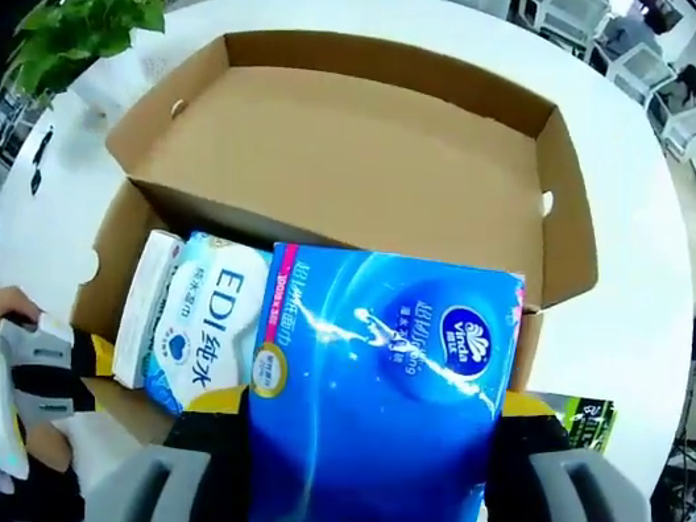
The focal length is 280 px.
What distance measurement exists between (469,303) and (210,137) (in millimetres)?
183

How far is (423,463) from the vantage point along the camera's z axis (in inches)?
2.51

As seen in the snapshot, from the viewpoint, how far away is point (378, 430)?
0.068 meters

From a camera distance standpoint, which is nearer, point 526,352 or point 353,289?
point 353,289

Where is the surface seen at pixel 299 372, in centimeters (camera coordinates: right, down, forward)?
(-1.4, 3.2, 7.5)

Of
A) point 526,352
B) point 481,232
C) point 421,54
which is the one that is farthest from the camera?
point 421,54

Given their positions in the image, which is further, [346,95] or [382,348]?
[346,95]

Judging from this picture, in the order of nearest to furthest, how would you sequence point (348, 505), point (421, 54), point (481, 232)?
point (348, 505), point (481, 232), point (421, 54)

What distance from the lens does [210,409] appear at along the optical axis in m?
0.078

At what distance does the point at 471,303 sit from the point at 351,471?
0.201 ft

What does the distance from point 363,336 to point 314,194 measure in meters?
0.090

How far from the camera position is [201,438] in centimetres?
6.2

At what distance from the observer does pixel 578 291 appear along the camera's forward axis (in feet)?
0.321

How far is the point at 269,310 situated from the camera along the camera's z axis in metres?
0.083

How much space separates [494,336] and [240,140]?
17.3cm

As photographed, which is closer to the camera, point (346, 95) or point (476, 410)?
point (476, 410)

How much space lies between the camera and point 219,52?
0.585 feet

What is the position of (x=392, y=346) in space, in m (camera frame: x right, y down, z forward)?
(0.012, 0.023, 0.073)

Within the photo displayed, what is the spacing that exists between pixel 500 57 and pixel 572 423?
0.535m

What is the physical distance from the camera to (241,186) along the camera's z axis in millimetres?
145

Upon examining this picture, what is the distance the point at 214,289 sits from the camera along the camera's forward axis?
154 millimetres

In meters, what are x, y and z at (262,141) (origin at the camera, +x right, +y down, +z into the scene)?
(-0.053, -0.075, 0.157)

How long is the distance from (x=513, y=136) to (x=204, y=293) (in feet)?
0.797
